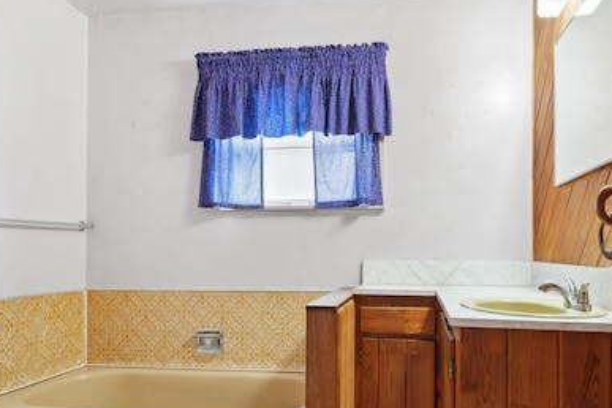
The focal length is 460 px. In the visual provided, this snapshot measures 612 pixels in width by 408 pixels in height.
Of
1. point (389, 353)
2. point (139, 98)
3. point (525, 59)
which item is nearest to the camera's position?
point (389, 353)

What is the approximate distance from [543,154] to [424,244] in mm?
740

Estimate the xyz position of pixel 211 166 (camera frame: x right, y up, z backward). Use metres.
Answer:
(-0.51, 0.19, -2.64)

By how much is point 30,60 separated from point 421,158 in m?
2.04

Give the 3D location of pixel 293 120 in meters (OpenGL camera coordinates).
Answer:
(-0.05, 0.44, -2.55)

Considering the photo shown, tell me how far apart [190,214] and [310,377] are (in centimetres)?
139

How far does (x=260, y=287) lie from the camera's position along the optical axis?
257cm

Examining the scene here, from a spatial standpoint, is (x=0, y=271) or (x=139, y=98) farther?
(x=139, y=98)

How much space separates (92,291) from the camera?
9.12 feet

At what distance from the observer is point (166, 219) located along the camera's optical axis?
275 cm

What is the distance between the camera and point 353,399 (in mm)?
1986

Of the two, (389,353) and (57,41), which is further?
(57,41)

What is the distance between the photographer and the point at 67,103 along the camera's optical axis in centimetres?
278

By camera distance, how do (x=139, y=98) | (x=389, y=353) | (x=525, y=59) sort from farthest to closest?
1. (x=139, y=98)
2. (x=525, y=59)
3. (x=389, y=353)

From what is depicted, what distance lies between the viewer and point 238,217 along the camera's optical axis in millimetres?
2647

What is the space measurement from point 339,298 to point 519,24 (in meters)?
1.74

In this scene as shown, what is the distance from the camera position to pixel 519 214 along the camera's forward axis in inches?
91.3

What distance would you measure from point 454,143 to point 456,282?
2.45 ft

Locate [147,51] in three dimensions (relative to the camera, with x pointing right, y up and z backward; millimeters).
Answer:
(-892, 863, -2878)

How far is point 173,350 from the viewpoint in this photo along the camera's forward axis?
2.61 metres

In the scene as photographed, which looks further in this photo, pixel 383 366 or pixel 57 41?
pixel 57 41

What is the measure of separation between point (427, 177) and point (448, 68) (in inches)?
23.3

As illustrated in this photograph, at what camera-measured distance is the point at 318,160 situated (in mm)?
2511
